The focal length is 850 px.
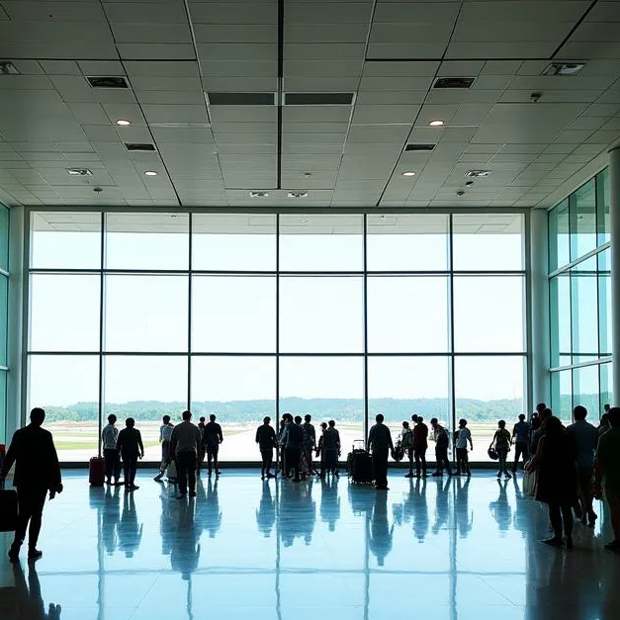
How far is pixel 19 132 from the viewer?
16.1m

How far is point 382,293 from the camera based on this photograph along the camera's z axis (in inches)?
928

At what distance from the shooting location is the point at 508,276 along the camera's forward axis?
2390cm

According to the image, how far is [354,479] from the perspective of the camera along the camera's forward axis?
1878cm

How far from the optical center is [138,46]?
12286 millimetres

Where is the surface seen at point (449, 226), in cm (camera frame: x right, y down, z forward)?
(383, -226, 2379)

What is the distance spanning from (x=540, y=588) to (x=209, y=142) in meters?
12.2

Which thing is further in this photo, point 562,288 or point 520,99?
point 562,288

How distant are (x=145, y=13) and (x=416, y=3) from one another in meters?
3.47

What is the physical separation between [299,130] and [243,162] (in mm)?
2693

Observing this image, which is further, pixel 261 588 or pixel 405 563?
pixel 405 563

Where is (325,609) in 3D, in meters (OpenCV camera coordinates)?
(0.12, 2.23, 6.16)

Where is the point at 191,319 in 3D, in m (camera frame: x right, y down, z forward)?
(-3.23, 0.28, 22.99)

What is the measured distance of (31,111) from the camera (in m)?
14.9

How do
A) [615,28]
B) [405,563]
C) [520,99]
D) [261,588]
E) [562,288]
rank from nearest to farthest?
[261,588] < [405,563] < [615,28] < [520,99] < [562,288]

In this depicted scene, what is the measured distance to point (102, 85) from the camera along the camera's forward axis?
45.1 feet

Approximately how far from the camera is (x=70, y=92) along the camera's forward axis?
1404 cm

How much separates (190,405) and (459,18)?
13857 mm

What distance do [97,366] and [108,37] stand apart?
1230cm

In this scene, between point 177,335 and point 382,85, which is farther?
point 177,335

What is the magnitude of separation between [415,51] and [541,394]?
12.9m

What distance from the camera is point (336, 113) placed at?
1522cm

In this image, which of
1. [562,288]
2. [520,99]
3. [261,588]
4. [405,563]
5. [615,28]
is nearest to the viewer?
[261,588]
